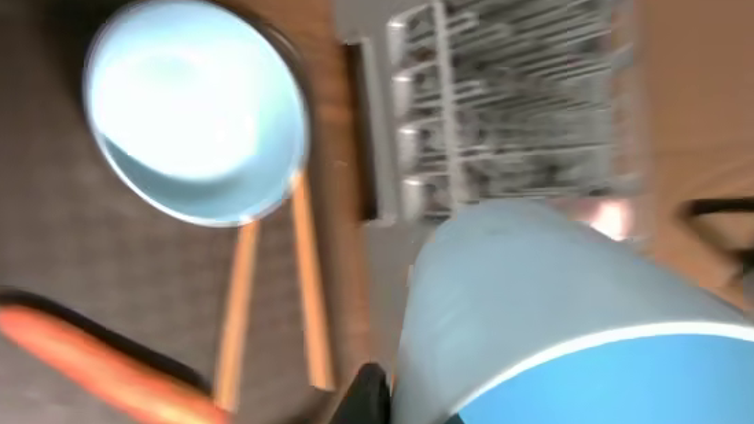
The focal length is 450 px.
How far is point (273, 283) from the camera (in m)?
0.323
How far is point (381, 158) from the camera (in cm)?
35.8
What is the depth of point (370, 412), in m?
0.070
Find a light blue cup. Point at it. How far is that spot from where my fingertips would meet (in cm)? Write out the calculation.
Where the fingertips would meet: at (390, 385), depth ≈ 9.5 cm
Light blue cup: at (197, 114), depth ≈ 27.9 cm
Forward = object depth - fingertip depth = 27.9 - 9.5 = 18.4 cm
Right of the fingertips ≈ -12.3 cm
Down from the fingertips ≈ -10.5 cm
Straight-line distance = sqrt(forward^2 + right^2 + down^2) = sqrt(18.4^2 + (-12.3)^2 + (-10.5)^2) = 24.5 cm
